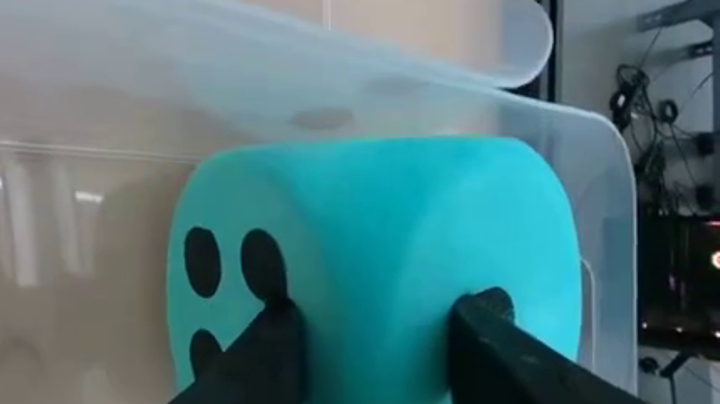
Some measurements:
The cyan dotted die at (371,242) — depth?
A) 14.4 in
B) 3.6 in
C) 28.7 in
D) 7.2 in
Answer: B
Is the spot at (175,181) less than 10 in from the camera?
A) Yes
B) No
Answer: A
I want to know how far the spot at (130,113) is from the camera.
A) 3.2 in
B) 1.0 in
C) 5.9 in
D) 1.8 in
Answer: C
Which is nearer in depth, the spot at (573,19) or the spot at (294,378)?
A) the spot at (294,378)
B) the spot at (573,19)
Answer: A
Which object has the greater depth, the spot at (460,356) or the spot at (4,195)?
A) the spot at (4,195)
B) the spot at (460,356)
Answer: A
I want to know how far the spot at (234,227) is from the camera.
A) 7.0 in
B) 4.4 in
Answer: B
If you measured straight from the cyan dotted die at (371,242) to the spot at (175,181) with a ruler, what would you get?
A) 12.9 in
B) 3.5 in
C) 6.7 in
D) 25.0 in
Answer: B
